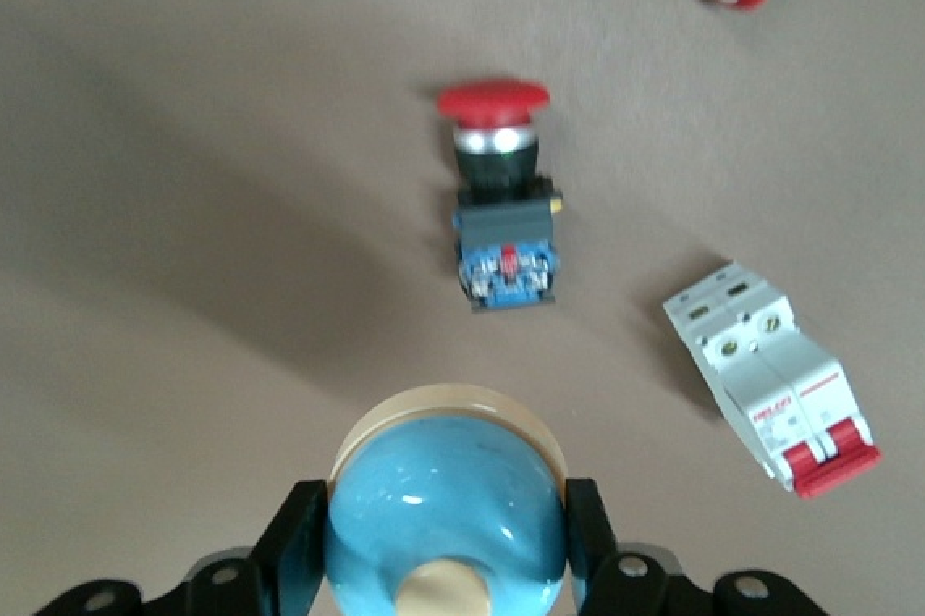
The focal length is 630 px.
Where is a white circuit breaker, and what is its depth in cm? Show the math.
Location: (781, 390)
Edge pixels: (715, 271), (835, 486)
Size in the image = √((835 - 715)² + (486 - 271)²) = 246 px
True size ≈ 9.1 cm
Distance from the camera = focal length · true size / size in the image = 630 · 9.1 / 246 = 23.3 cm
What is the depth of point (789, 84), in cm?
23.9
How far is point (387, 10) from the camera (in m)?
0.215
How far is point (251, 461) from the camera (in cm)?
27.8
